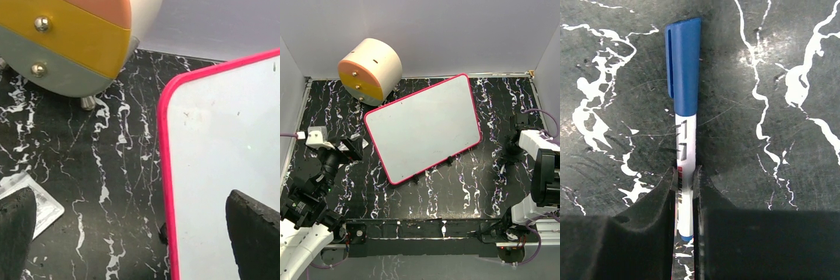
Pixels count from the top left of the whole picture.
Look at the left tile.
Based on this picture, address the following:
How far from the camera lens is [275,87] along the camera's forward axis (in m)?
0.30

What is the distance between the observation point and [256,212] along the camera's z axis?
0.360ft

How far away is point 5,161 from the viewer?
1.435 feet

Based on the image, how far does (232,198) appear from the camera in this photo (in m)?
0.14

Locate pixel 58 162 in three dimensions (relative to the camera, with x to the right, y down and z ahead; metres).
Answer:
(-0.116, 0.033, 0.462)

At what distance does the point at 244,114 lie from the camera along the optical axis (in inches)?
10.92

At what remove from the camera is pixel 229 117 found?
26.4 centimetres

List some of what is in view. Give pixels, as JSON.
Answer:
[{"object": "small white printed card", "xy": [41, 204]}]

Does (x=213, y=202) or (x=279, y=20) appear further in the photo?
(x=279, y=20)

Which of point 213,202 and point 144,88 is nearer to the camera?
point 213,202

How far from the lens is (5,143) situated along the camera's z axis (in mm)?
455

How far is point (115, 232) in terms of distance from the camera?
1.375ft

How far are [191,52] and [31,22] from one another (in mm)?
409

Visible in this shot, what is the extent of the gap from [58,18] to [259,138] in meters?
0.29

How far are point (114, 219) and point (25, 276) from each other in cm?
13.2

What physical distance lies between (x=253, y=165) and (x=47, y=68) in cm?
33.2

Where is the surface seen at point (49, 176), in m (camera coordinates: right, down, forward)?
(-0.125, 0.050, 0.443)

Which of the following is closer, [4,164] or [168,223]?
[168,223]
